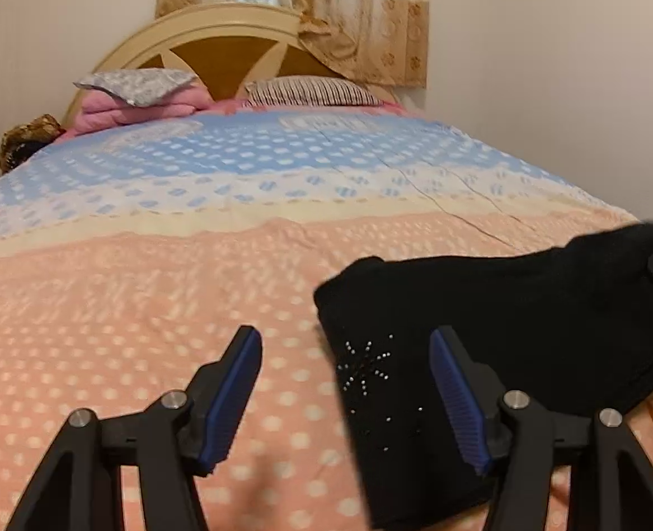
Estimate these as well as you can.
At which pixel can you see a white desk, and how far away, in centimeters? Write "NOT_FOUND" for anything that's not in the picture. NOT_FOUND
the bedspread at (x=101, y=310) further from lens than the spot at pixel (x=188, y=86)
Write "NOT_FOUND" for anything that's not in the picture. No.
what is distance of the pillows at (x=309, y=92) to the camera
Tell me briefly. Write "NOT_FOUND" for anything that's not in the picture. The camera depth at the pillows at (x=309, y=92) is 140.4 cm.
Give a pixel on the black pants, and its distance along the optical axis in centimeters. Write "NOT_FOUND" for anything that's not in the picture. (x=511, y=355), 17.2 cm
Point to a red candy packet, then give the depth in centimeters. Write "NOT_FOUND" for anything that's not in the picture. NOT_FOUND
